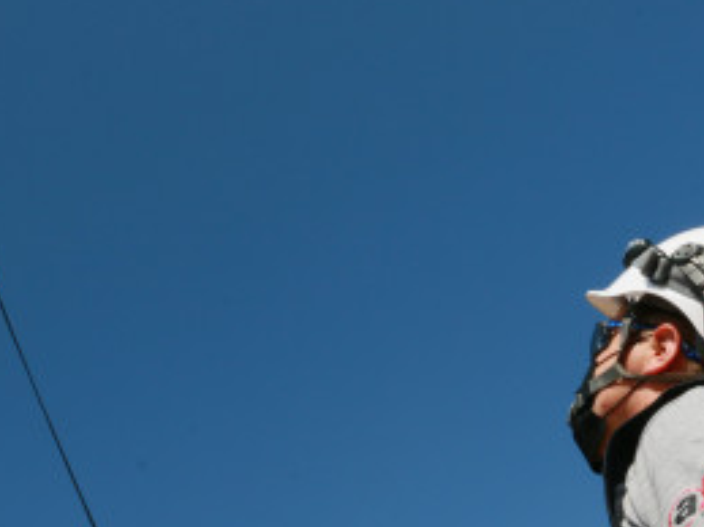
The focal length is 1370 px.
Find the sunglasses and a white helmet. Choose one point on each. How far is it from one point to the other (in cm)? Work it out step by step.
Sunglasses: pixel (618, 327), depth: about 168.3 cm
White helmet: pixel (697, 283), depth: about 160.5 cm
Offset across the image: about 9.4 cm
Depth offset = 168.3 - 160.5 = 7.8 cm
Total distance = sqrt(offset across the image^2 + depth offset^2) = sqrt(9.4^2 + 7.8^2) = 12.2 cm
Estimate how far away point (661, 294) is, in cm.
164.9
